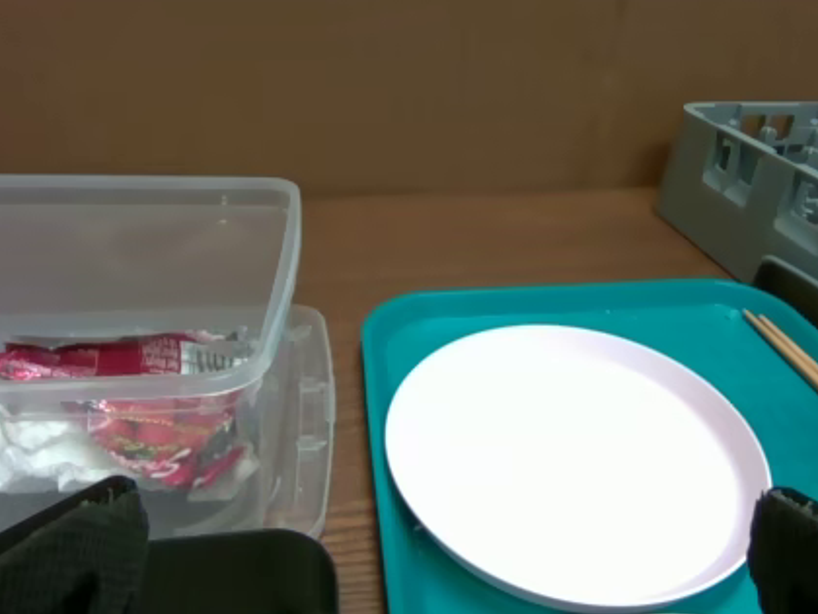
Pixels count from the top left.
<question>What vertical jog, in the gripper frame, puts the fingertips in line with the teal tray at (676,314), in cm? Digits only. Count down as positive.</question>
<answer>14.5</answer>
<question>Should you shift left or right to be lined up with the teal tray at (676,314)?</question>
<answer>right</answer>
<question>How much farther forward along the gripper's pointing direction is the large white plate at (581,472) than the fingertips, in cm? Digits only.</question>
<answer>17.2</answer>
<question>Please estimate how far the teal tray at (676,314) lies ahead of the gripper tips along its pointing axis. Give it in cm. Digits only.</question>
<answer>33.0</answer>
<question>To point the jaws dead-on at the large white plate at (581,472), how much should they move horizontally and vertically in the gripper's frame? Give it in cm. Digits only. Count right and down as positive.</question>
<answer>[6.4, 14.9]</answer>
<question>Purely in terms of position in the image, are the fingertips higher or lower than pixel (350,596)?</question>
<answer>higher</answer>
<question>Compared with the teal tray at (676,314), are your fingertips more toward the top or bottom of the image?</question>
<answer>bottom</answer>
